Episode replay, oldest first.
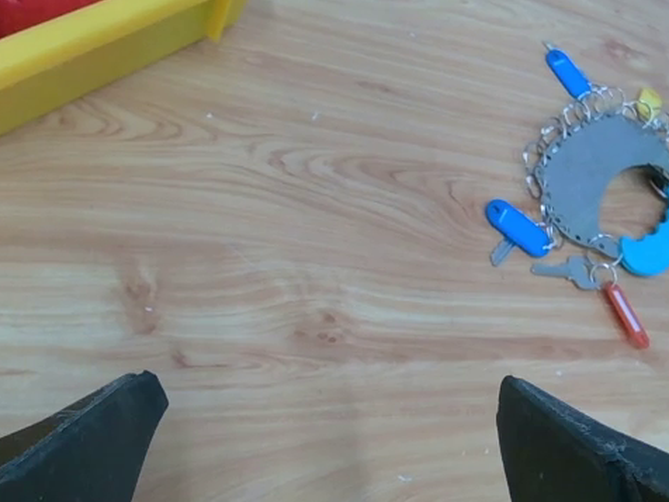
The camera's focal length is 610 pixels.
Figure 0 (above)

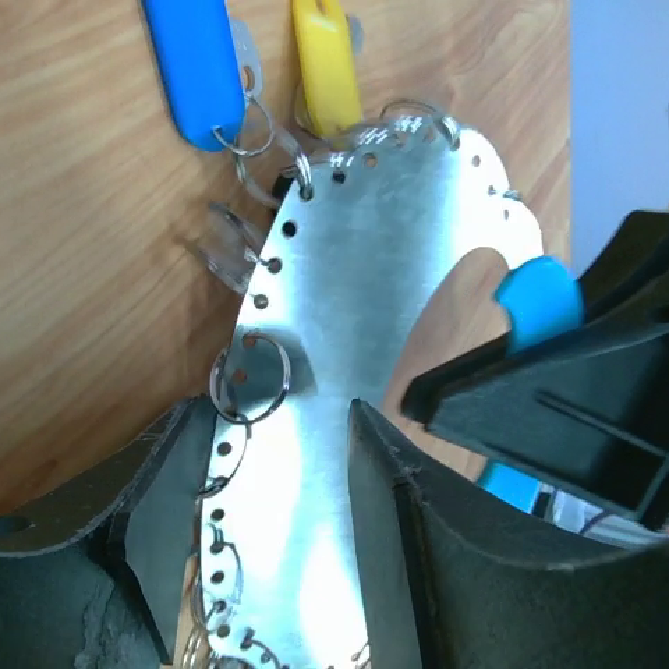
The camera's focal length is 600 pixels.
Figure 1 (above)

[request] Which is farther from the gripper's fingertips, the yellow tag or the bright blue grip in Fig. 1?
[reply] yellow tag
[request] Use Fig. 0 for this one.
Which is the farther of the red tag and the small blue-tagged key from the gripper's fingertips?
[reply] small blue-tagged key
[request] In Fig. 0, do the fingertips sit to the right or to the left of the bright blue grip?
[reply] left
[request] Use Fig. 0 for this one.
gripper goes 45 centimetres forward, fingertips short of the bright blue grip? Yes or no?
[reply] no
